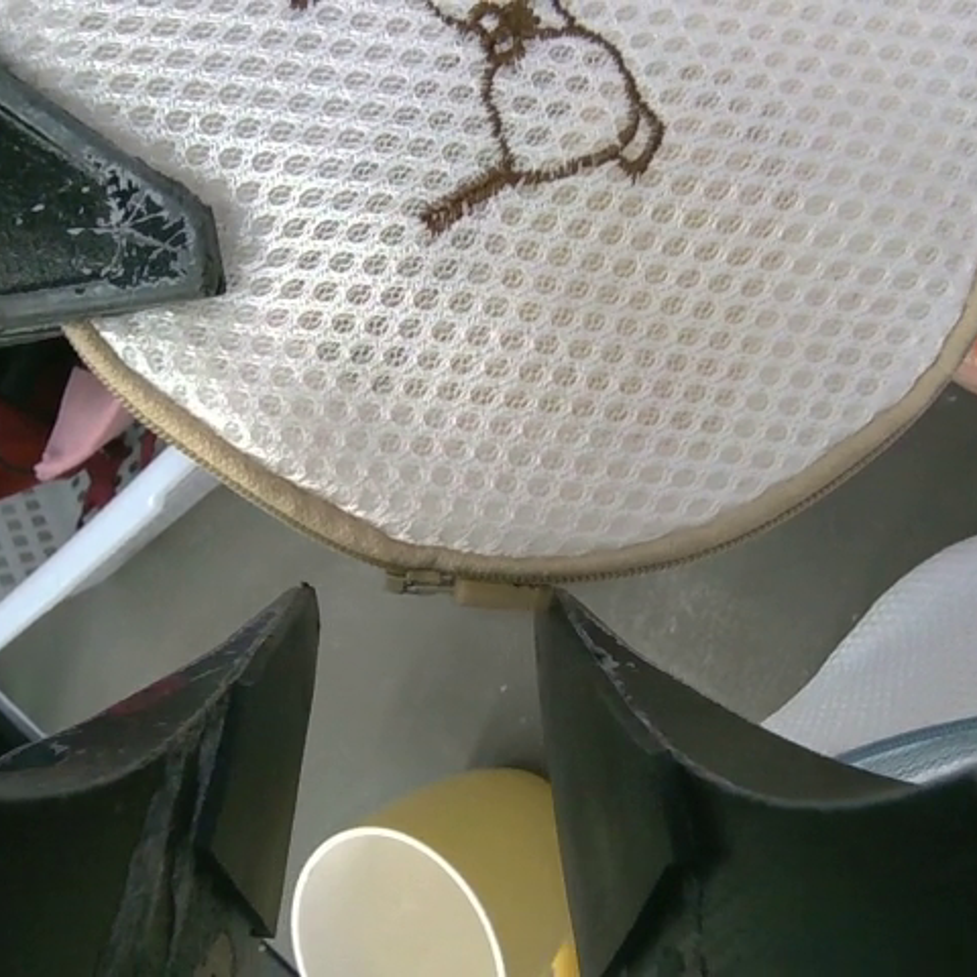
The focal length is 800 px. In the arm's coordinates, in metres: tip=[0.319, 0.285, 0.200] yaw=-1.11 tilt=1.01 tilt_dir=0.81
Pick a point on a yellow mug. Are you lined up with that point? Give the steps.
Yellow mug: pixel (434, 845)
Where the gripper would land if lowered straight down: (659, 569)
Gap right in the image ≈ -0.049 m
Gap up in the image ≈ -0.084 m
Image right, in the arm's axes = (cos(yaw), sin(yaw)) = (cos(-1.11), sin(-1.11)) = (0.445, -0.896)
Image up, in the arm's axes = (-sin(yaw), cos(yaw)) = (0.896, 0.445)
Move = gap right × image right + gap up × image up = -0.049 × (0.445, -0.896) + (-0.084) × (0.896, 0.445) = (-0.097, 0.007) m
Target = tip + move = (0.319, 0.285) + (-0.097, 0.007) = (0.222, 0.292) m
Distance to move = √((-0.097)² + 0.007²) = 0.097 m
Lined up (within 0.02 m)? 0.097 ≥ 0.02, so no
